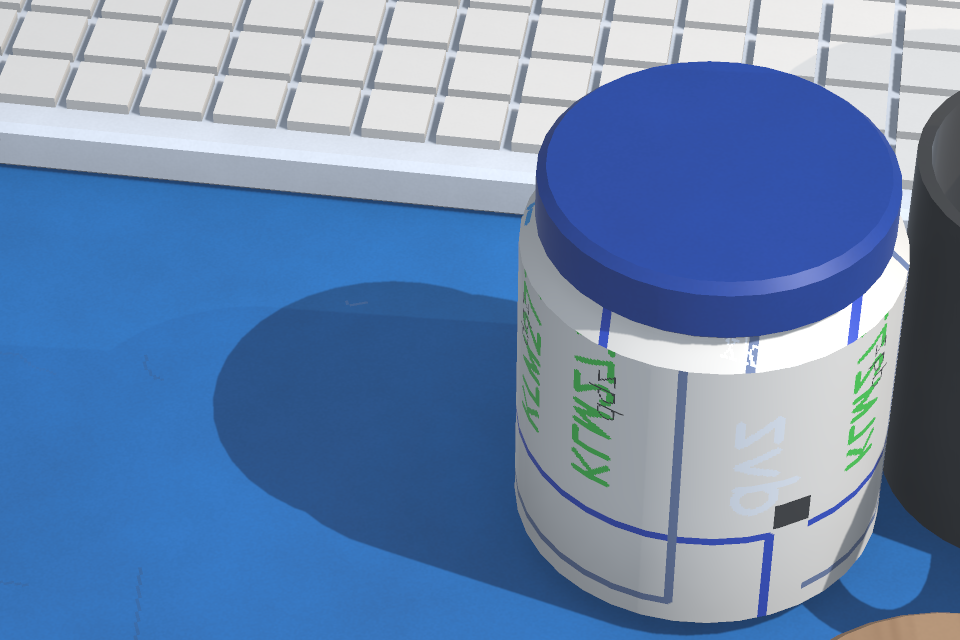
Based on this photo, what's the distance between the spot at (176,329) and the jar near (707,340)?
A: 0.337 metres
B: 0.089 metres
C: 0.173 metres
C: 0.173 metres
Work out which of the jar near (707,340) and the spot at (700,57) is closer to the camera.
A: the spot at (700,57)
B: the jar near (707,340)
B: the jar near (707,340)
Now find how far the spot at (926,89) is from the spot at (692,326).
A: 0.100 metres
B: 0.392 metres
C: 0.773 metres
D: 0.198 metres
D: 0.198 metres
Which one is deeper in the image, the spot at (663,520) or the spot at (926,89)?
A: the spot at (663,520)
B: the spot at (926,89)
B: the spot at (926,89)
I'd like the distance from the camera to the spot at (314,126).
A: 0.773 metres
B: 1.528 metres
A: 0.773 metres
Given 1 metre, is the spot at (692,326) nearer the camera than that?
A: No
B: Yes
B: Yes
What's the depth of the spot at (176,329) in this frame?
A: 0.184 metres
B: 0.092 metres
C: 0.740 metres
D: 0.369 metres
C: 0.740 metres
